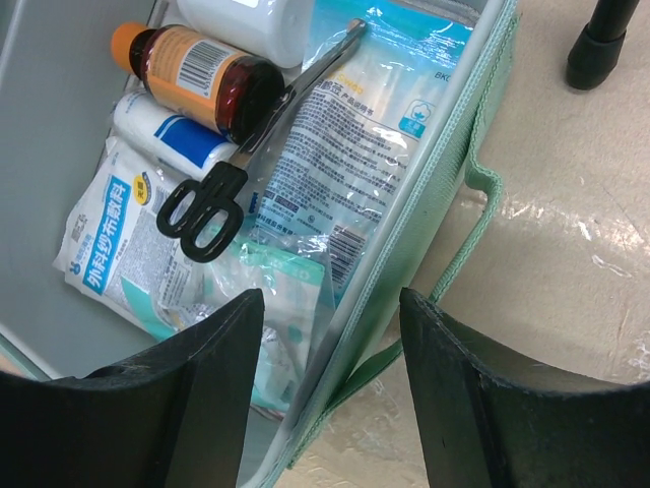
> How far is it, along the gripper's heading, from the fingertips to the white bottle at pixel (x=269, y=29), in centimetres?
11 centimetres.
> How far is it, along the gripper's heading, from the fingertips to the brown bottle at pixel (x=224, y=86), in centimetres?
10 centimetres.
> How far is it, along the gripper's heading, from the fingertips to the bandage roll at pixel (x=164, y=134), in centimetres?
10 centimetres.
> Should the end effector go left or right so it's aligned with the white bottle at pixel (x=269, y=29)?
Left.
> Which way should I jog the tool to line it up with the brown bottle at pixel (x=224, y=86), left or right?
Left.
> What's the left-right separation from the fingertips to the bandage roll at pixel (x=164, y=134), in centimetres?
9 centimetres to the left.
